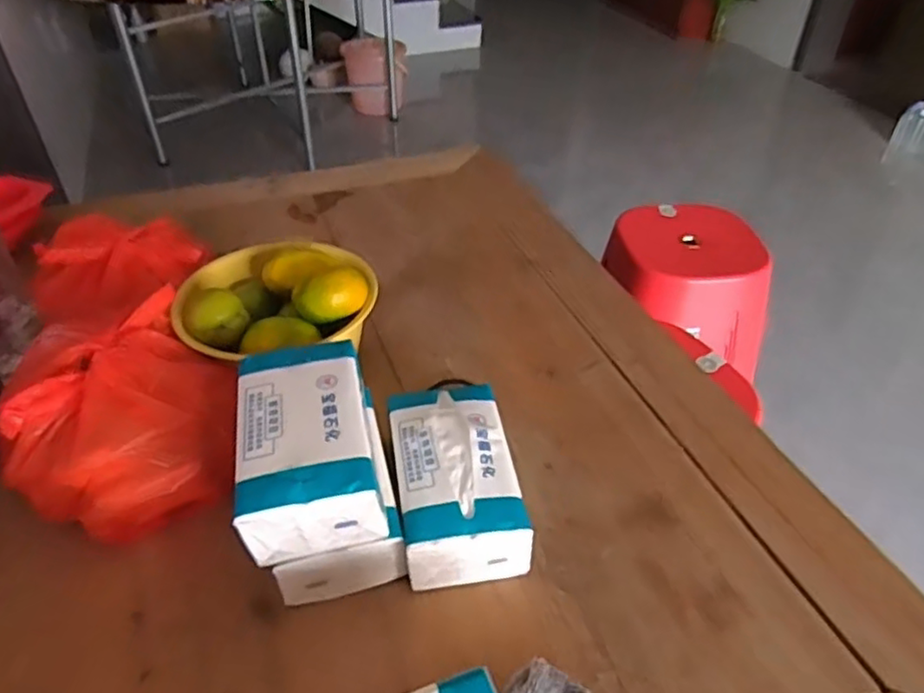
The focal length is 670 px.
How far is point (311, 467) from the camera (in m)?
0.454
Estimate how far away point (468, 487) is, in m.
0.495
